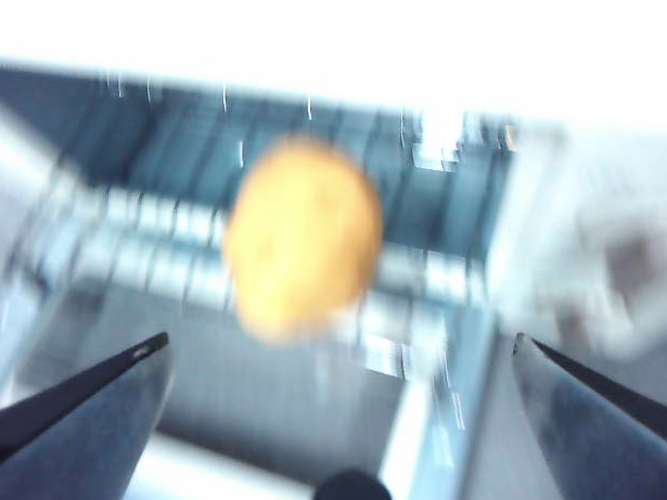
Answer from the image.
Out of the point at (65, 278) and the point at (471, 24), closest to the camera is the point at (471, 24).
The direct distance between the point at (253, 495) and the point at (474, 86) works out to 25.0 centimetres.
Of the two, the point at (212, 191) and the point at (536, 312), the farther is the point at (212, 191).
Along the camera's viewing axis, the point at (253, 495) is 27.5 centimetres out.
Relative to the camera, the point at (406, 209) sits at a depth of 32.4 centimetres.
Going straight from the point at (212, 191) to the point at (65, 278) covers 12.2 centimetres.
